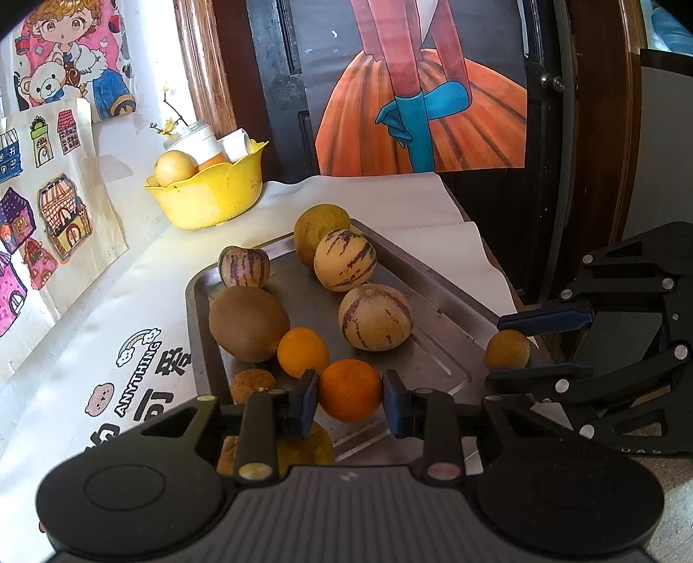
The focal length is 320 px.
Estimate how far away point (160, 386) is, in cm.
21.8
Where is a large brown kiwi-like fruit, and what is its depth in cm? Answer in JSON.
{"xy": [248, 322], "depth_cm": 20.7}
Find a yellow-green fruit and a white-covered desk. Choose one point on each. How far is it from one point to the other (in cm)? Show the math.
Yellow-green fruit: pixel (321, 227), depth ≈ 29.4 cm
White-covered desk: pixel (130, 303), depth ≈ 32.7 cm
Difference across the image ≈ 25.1 cm
Depth difference = 32.7 − 29.4 = 3.3 cm
Straight-line distance = √(difference across the image² + depth difference²) = √(25.1² + 3.3²) = 25.3 cm
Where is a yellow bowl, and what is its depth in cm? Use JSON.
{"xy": [212, 197], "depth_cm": 40.8}
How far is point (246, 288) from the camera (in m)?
0.227
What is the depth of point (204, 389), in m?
0.195
